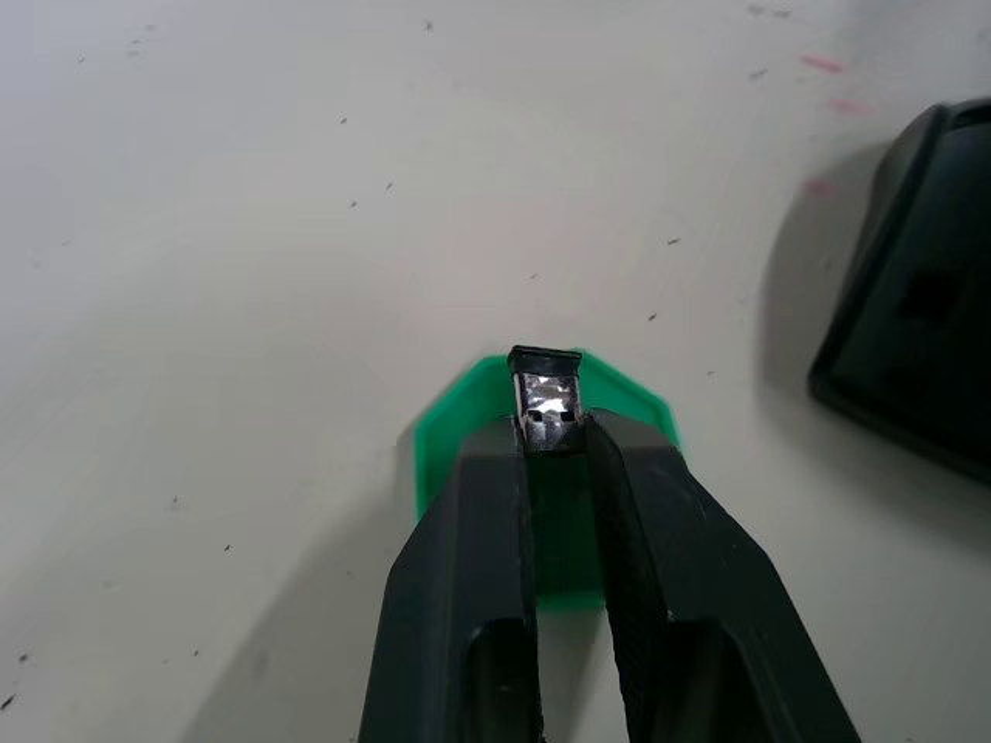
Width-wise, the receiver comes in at 1.1 cm.
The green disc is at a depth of 10.8 cm.
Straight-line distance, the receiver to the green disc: 2.1 cm.
